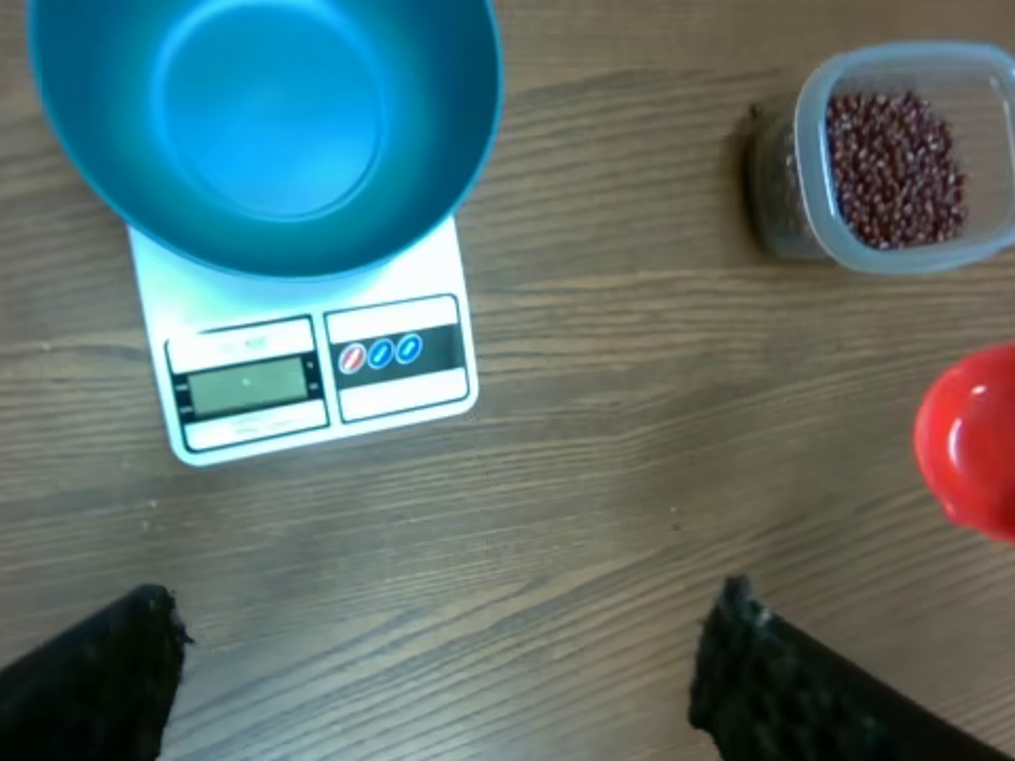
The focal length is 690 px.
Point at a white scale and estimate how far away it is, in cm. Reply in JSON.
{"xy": [301, 362], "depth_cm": 32.8}
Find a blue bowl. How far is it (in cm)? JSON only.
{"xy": [275, 125], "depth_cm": 30.6}
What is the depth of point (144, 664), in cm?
8.4
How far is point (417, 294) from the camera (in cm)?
34.1
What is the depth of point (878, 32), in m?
0.45
